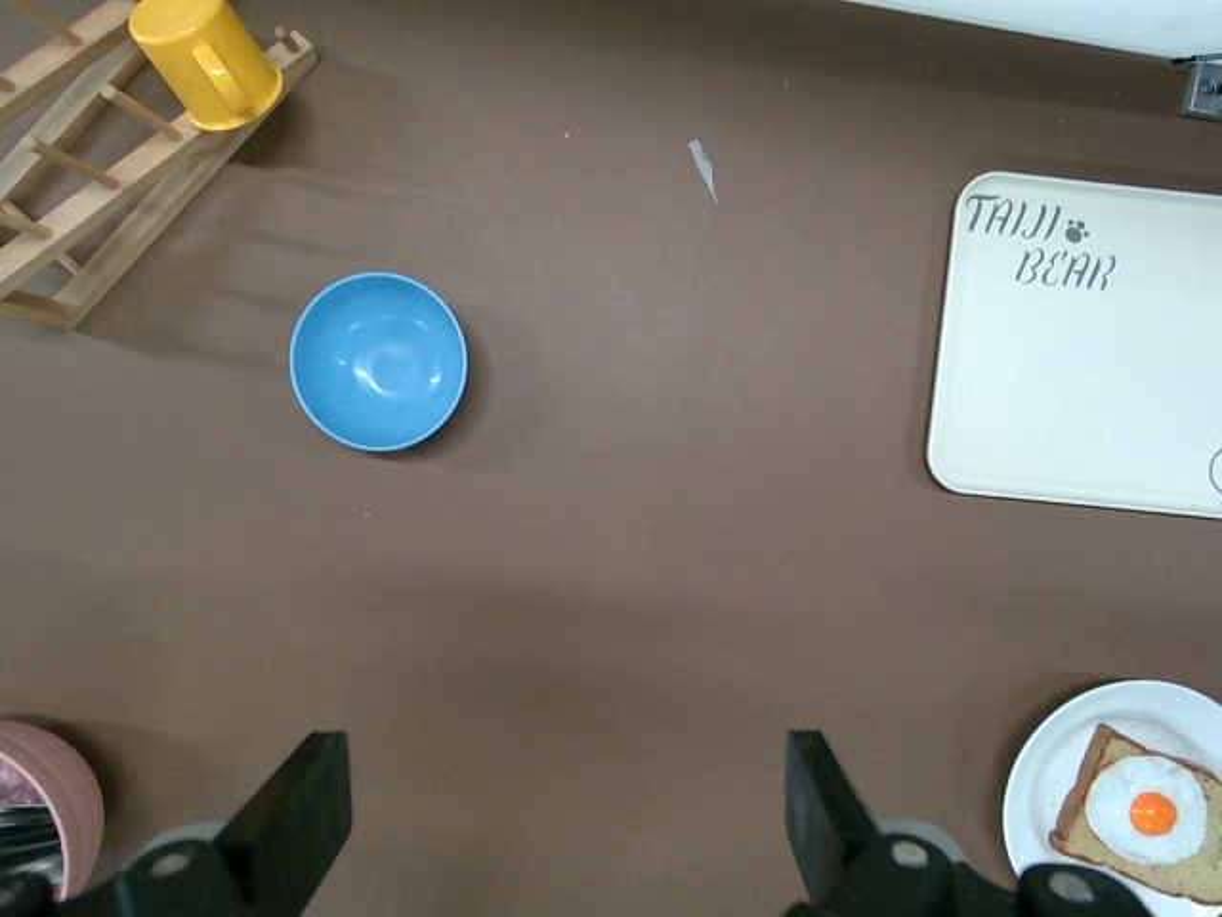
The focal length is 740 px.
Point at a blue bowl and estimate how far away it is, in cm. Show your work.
Position in the image: (379, 362)
Endpoints: (289, 362), (468, 362)
Size in the image = 468 - 289 = 179 px
Actual size: about 13.5 cm
Distance = focal length * actual size / size in the image = 740 * 13.5 / 179 = 55.8 cm
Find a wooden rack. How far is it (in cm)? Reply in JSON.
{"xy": [77, 213], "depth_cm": 52.5}
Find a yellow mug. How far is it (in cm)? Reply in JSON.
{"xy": [201, 58], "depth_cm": 48.8}
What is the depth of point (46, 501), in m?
0.61
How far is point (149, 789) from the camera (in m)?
0.63
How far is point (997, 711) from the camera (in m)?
0.63
